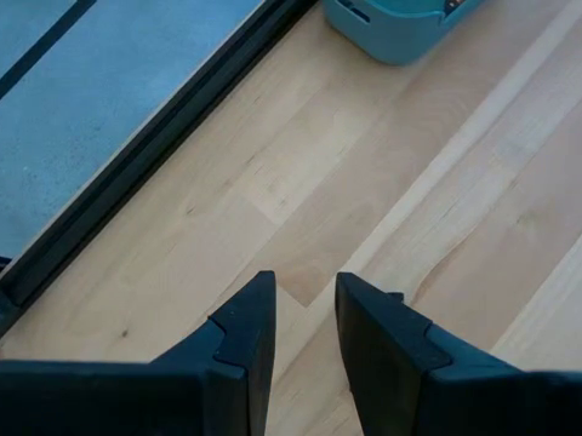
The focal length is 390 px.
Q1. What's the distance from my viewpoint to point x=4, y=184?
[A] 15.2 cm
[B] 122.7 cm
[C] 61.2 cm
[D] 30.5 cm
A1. B

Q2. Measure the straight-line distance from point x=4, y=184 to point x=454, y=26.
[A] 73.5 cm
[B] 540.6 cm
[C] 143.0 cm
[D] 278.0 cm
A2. C

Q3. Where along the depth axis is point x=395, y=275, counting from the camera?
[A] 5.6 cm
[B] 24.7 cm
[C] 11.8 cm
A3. B

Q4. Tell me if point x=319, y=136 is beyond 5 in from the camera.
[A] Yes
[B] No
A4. A

